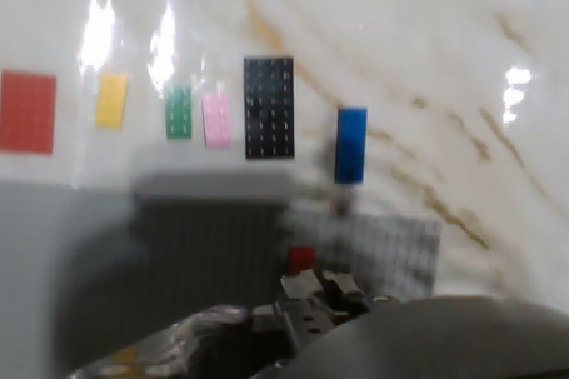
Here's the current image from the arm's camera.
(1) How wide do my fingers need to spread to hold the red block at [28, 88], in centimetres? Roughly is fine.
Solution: 3 cm
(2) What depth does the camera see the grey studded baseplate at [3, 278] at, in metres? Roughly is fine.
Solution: 0.35 m
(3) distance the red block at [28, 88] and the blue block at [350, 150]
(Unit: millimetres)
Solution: 207 mm
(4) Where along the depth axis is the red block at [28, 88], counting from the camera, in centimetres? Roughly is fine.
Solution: 35 cm
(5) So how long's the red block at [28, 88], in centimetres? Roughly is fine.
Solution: 5 cm
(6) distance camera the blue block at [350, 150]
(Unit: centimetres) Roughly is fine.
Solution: 37 cm
